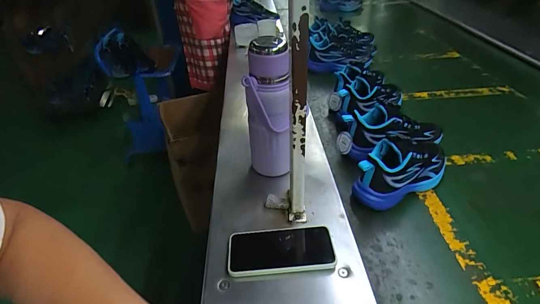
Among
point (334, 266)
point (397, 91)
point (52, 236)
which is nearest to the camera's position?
point (52, 236)

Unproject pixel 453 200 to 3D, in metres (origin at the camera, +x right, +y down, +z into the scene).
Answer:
(0.351, 0.093, 0.617)

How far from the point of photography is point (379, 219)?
600 mm

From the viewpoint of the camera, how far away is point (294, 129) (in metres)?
0.463

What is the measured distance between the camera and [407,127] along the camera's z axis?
689 mm

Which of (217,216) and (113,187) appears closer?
(217,216)

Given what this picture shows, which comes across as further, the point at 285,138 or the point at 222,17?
the point at 222,17

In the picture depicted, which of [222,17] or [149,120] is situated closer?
[222,17]

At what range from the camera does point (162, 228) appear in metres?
1.918

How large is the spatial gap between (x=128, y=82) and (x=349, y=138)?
3.847ft

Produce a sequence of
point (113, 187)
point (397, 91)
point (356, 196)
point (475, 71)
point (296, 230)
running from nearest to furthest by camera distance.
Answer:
1. point (296, 230)
2. point (356, 196)
3. point (397, 91)
4. point (475, 71)
5. point (113, 187)

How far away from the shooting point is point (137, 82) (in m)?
1.452

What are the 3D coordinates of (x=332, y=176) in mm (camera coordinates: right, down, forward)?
(128, 50, 665)

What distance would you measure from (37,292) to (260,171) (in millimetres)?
443

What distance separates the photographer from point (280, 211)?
0.579m

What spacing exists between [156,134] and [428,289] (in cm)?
144.6

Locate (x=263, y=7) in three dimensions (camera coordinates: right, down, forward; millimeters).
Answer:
(-28, -654, 1462)

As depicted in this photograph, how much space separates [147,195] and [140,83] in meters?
0.704

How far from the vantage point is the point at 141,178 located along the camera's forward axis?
1836mm

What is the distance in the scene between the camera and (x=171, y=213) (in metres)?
1.868

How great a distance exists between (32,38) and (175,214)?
1334mm

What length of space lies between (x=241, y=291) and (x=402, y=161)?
1.138 ft

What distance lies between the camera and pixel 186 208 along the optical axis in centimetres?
137.1
